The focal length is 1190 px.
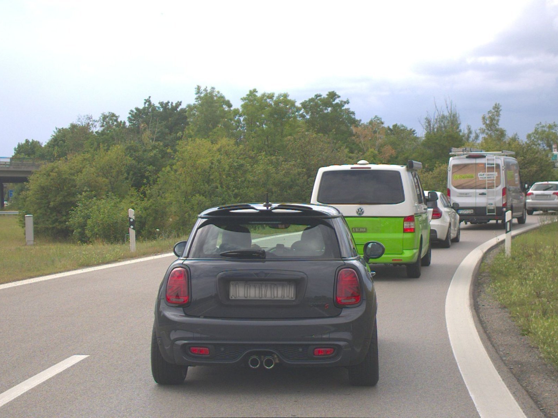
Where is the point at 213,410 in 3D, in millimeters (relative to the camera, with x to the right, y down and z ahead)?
(-457, 1411, 8398)

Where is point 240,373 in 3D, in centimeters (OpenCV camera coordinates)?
(-28, 117, 855)

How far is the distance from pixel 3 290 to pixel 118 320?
470cm

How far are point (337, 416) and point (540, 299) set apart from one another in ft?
30.1

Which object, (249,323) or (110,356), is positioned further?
(110,356)

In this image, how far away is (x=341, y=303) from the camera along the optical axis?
8388mm

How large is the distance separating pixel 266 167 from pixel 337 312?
52.7 metres

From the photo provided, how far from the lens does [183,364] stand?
8642 millimetres

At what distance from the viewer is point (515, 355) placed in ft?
37.8

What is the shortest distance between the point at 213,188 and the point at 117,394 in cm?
4404

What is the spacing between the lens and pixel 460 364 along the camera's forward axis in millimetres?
10550

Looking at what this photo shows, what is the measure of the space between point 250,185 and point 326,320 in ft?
145

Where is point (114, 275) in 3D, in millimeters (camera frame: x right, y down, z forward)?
(-2918, 1174, 21173)

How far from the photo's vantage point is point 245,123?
225ft

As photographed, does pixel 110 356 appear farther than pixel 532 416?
Yes

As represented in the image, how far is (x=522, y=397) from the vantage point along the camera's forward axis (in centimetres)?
892

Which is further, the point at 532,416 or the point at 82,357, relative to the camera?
the point at 82,357

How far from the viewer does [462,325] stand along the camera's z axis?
1359 centimetres

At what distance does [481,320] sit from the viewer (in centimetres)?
1398

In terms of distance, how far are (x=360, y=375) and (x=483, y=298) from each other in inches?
341

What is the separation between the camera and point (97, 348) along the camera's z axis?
37.8ft

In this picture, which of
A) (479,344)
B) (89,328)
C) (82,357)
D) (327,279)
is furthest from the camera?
(89,328)

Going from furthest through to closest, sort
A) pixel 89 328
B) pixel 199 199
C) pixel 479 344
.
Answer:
pixel 199 199, pixel 89 328, pixel 479 344
